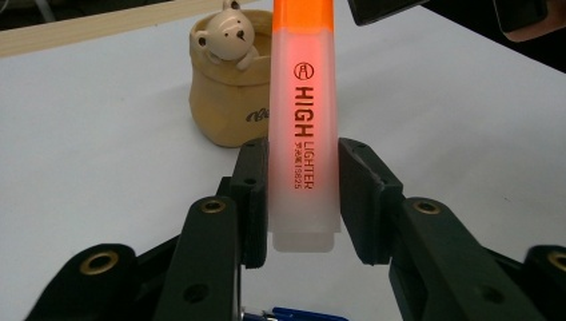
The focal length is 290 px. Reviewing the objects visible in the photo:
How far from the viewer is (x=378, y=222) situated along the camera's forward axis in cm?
7.8

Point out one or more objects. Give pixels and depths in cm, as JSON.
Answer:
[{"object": "highlighter", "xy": [302, 126], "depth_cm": 9.4}]

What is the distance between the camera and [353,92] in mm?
298

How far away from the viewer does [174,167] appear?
0.213 meters

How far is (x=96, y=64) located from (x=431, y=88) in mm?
350

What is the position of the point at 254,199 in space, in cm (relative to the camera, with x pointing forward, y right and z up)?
(7.5, -0.7, -1.0)

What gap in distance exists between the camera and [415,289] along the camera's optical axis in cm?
6.8

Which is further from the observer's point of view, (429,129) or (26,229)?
(429,129)

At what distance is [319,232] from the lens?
92 millimetres

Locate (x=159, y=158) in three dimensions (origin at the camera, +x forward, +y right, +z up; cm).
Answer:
(21.8, -9.3, 0.2)

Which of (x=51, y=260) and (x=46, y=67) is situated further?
(x=46, y=67)

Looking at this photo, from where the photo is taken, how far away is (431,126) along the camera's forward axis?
0.915 ft

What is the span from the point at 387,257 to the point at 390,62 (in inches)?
12.54

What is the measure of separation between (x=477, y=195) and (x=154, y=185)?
0.814 feet

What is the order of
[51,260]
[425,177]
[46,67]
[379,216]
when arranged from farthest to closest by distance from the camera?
1. [46,67]
2. [425,177]
3. [51,260]
4. [379,216]

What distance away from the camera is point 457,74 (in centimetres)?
34.8

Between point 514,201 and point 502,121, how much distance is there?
108 mm

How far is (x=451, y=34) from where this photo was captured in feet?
1.374
